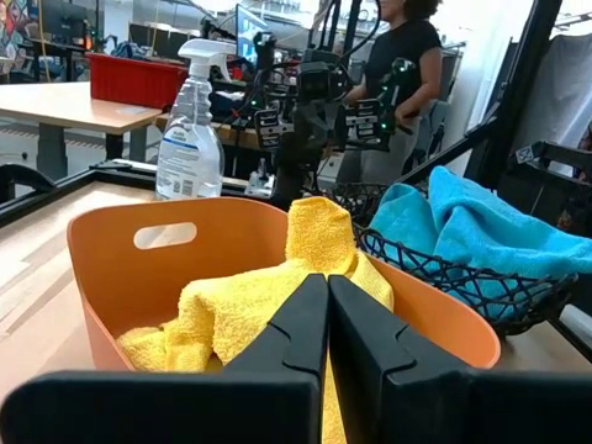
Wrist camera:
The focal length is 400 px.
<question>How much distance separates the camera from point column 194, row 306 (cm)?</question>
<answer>about 26.6 cm</answer>
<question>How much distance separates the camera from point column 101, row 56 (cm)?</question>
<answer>about 194.6 cm</answer>
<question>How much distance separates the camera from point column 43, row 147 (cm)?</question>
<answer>about 160.3 cm</answer>
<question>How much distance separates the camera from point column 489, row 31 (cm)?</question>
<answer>about 346.0 cm</answer>
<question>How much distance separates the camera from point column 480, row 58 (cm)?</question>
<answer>about 351.5 cm</answer>
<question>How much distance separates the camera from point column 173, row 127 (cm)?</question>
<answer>about 66.5 cm</answer>
